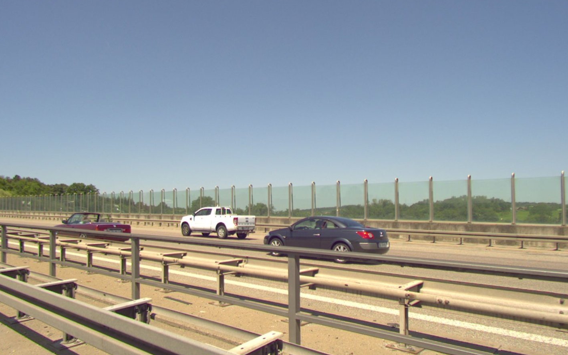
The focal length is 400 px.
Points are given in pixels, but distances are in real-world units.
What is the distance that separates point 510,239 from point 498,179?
10.5ft

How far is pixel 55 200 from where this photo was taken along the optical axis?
181ft

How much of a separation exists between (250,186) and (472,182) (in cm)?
1615

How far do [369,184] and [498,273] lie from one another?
14890 mm

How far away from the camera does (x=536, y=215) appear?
19973mm

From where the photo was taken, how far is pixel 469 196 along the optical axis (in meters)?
21.7

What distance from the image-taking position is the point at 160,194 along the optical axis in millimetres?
38892

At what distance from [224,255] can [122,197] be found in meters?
34.7

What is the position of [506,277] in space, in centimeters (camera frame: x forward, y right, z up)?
(981, 529, -234)

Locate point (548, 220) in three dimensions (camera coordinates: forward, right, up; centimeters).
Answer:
(1968, 1249, -198)

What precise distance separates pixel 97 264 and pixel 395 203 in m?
18.5

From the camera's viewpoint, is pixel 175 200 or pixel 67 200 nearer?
pixel 175 200

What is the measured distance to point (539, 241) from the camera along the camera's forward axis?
1873 centimetres

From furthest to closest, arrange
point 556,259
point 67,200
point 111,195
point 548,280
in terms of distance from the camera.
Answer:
1. point 67,200
2. point 111,195
3. point 556,259
4. point 548,280

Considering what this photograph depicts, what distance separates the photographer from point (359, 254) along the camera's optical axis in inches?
459

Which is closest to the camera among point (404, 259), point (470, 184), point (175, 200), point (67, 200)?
point (404, 259)

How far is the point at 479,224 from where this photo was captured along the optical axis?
69.8ft

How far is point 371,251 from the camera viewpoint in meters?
11.3

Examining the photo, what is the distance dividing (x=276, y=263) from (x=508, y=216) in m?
14.7

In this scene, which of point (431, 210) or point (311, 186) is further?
point (311, 186)

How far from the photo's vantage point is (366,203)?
83.6 ft

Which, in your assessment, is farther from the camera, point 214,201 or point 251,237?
point 214,201

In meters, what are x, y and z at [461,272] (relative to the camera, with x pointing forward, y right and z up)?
(10.46, 4.53, -2.37)
